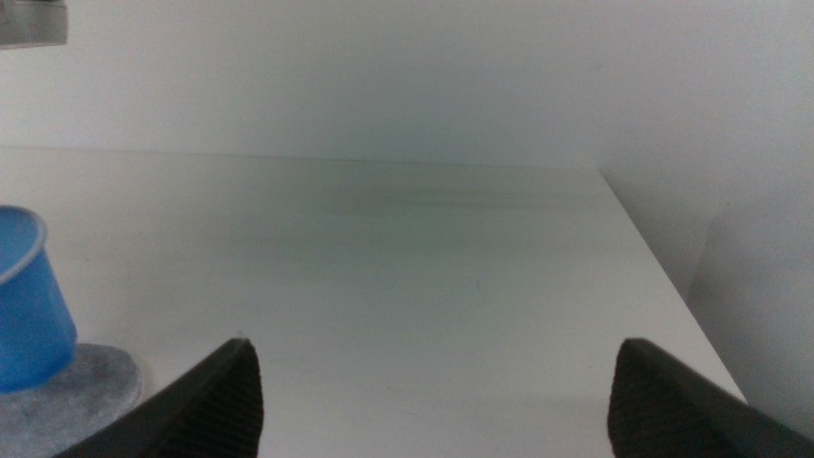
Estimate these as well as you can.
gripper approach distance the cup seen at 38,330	0.171 m
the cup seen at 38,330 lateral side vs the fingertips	left
